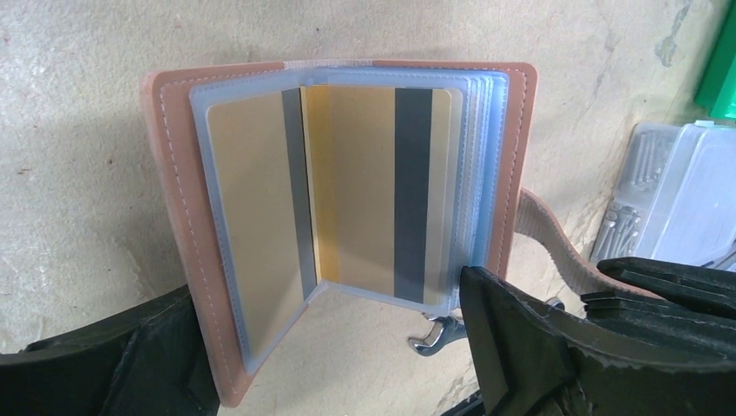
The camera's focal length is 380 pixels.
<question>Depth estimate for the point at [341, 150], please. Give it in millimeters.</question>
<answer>It's about 139 millimeters away.</answer>
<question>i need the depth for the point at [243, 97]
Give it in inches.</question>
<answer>Roughly 4.1 inches.</answer>
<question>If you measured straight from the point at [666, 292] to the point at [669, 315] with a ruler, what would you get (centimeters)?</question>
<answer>Roughly 0.7 centimeters in a straight line.</answer>
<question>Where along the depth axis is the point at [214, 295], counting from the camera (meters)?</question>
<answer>Its depth is about 0.102 meters.</answer>
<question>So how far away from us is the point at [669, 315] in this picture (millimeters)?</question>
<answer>Depth: 99 millimeters.</answer>
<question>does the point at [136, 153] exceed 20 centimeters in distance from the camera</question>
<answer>No.</answer>
